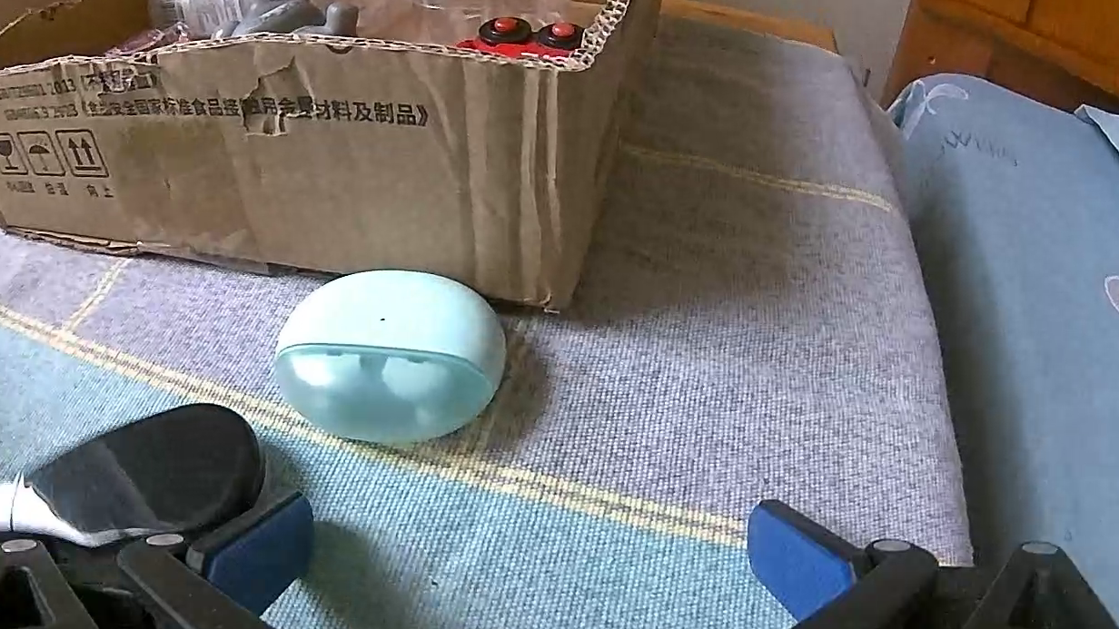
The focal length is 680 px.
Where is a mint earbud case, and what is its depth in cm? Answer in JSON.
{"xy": [390, 358], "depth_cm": 15.9}
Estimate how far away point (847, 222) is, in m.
0.234
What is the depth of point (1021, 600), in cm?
6.7
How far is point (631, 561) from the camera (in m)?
0.148
